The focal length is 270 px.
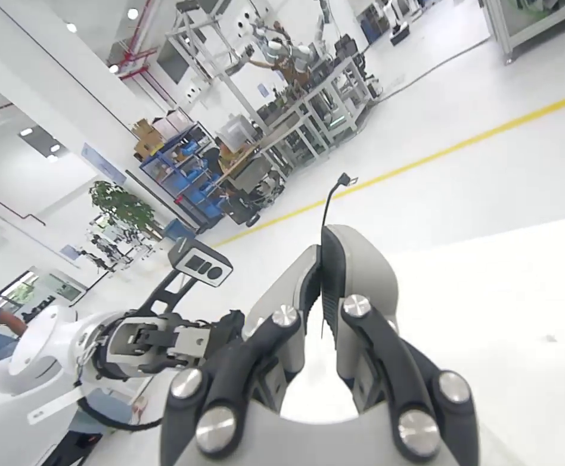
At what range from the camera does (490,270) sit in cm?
34.1

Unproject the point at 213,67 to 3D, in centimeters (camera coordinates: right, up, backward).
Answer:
(-93.1, 235.2, -405.1)

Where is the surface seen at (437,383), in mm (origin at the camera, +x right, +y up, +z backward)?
(40, -39, -62)

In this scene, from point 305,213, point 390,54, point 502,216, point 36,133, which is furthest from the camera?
point 36,133

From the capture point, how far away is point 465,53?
3019 mm

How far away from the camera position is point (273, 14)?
5.24m

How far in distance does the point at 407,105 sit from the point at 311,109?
1.26 meters

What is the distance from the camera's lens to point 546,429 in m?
0.20

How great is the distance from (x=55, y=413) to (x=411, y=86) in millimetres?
4463

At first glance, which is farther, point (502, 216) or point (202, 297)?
point (202, 297)

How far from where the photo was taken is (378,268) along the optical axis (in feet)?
0.31

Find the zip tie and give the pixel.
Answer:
[327,207]

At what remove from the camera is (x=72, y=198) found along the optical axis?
632.2cm

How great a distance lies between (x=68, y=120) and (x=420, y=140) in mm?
5128

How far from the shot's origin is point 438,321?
1.135 feet

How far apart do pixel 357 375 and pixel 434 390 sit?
27mm

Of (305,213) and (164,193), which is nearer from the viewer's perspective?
(305,213)

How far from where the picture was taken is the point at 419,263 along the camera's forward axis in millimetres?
442
